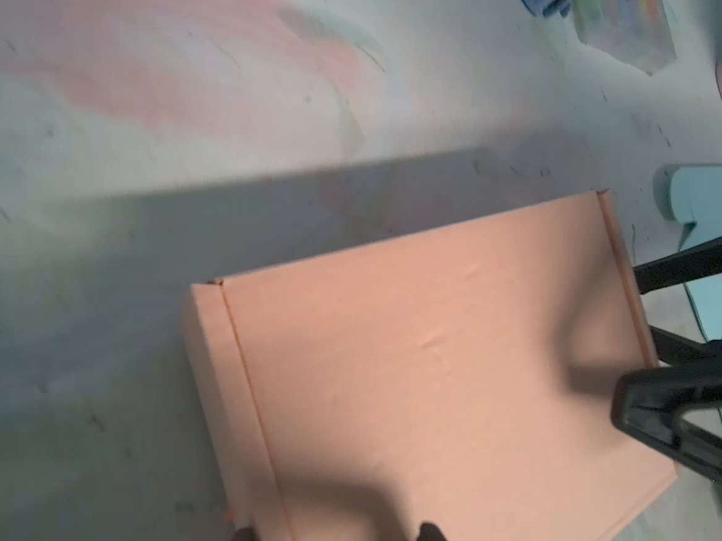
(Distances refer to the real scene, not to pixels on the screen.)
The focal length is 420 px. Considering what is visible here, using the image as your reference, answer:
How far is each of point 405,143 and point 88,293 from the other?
0.475 ft

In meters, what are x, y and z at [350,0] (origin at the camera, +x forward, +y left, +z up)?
(0.210, 0.007, 0.120)

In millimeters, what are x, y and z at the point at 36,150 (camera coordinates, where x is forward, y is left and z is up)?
(123, 99, 34)

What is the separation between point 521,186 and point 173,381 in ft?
0.669

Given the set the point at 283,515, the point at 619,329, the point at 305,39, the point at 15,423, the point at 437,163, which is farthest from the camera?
the point at 437,163

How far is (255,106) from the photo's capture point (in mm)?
165

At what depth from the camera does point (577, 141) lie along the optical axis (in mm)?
288

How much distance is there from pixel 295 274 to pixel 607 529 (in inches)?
5.11

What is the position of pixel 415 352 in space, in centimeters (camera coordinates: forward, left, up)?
(10.7, -1.4, -2.0)

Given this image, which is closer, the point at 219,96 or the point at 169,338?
the point at 169,338

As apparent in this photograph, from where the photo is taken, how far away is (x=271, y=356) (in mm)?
85

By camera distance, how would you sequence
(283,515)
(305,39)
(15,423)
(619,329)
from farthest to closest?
(305,39), (619,329), (15,423), (283,515)

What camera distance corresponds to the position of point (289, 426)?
0.084 metres

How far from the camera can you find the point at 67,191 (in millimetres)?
124

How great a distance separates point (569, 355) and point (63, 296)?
0.516ft

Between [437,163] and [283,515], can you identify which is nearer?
[283,515]

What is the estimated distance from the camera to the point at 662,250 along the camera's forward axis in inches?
12.27

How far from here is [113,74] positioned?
0.140 metres

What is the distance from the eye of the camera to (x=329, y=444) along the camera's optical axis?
88 millimetres

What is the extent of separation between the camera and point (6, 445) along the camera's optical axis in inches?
3.94

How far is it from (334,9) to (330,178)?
0.083 metres

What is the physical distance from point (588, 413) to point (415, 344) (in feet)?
0.242

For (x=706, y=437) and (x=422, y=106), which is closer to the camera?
(x=706, y=437)
